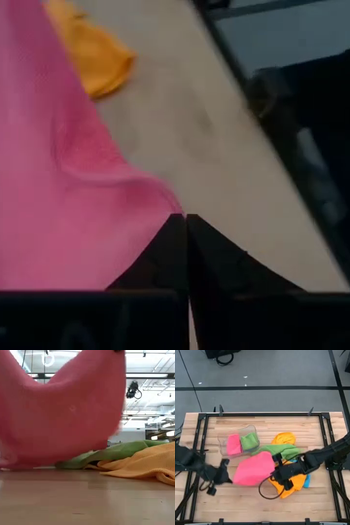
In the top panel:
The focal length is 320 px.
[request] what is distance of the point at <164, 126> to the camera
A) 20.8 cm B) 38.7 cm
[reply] B) 38.7 cm
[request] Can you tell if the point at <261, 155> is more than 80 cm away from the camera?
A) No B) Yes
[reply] A) No
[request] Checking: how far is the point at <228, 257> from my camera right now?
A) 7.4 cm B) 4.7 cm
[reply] A) 7.4 cm
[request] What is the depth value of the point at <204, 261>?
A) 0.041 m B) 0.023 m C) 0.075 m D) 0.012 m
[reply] C) 0.075 m
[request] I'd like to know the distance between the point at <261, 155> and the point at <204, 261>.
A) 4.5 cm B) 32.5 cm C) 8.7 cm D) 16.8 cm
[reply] B) 32.5 cm
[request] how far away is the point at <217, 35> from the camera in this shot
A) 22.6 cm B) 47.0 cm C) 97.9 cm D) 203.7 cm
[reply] B) 47.0 cm
